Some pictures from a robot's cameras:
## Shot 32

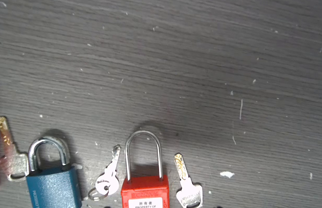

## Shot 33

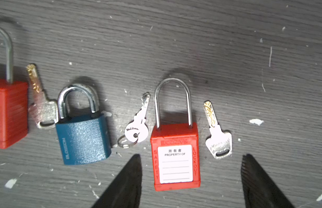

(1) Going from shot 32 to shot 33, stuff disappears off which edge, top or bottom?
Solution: top
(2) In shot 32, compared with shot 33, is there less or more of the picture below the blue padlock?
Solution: less
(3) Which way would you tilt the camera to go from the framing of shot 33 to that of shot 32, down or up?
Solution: up
